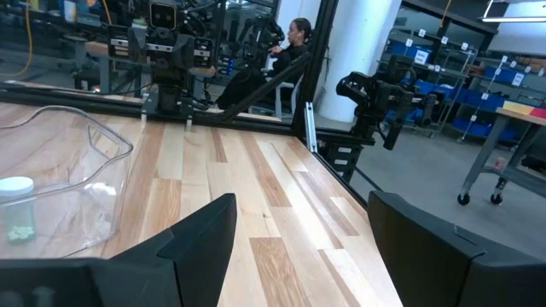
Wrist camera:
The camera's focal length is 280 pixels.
Approach-axis distance from fingertips to the white cap, please. [metres] Answer: 0.136
How far should the hand move laterally to line up with the white cap in metres? Use signs: + is right. Answer: -0.256
